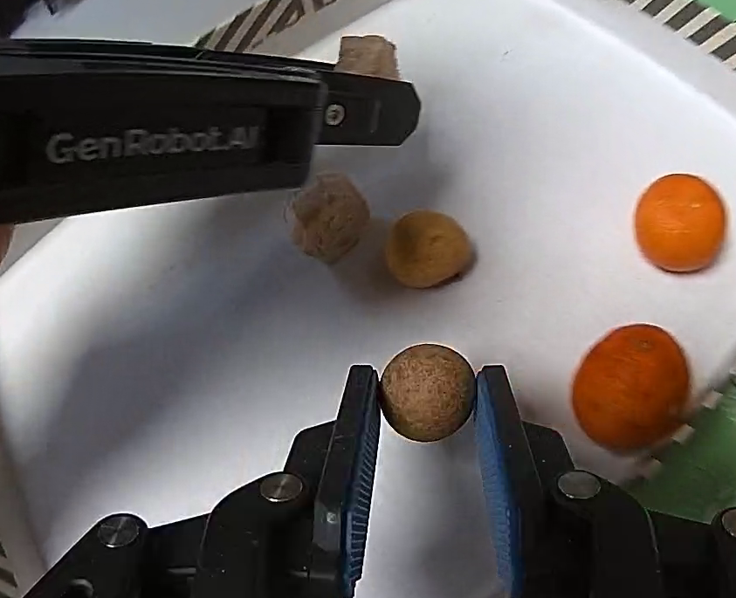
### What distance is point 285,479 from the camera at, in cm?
The camera is 8 cm from point 285,479.

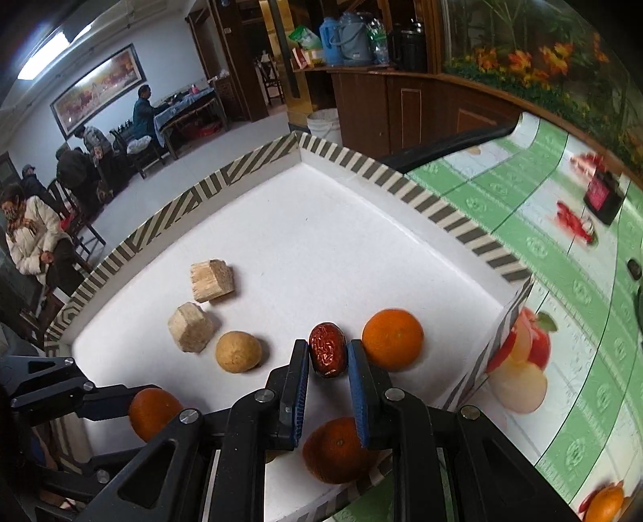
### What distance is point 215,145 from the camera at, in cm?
The camera is 256 cm from point 215,145.

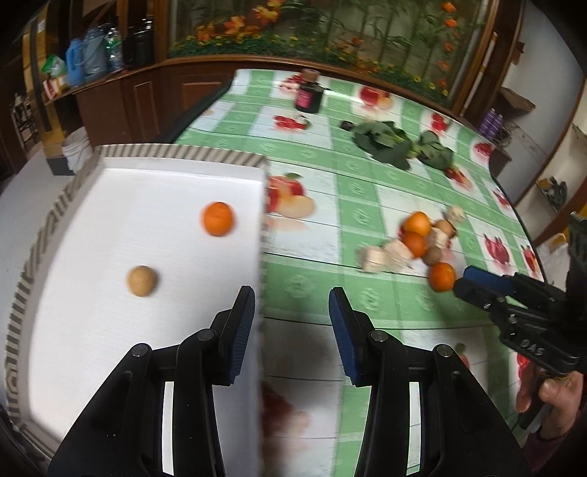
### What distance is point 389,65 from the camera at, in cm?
The camera is 91 cm from point 389,65.

